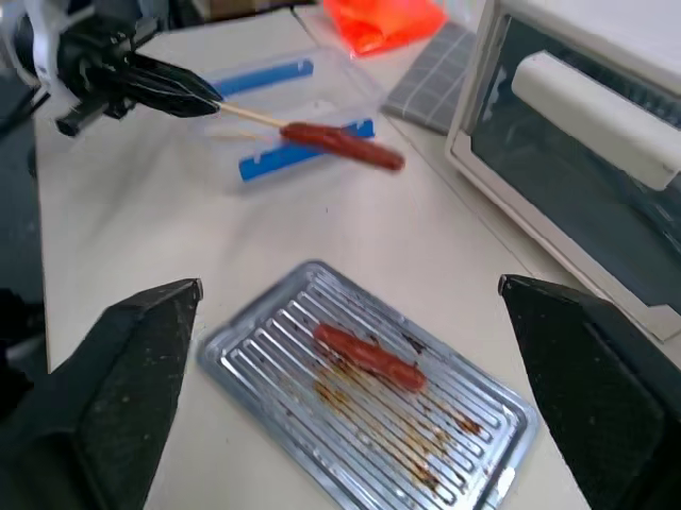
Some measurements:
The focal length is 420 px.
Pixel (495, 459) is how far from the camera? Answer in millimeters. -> 281 millimeters
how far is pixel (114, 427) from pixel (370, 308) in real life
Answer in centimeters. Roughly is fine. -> 30 centimeters
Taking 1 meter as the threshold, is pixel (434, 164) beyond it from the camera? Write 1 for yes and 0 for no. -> 0
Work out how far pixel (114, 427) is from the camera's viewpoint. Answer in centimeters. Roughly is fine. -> 6 centimeters
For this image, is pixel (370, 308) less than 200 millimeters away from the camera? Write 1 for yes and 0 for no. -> 0
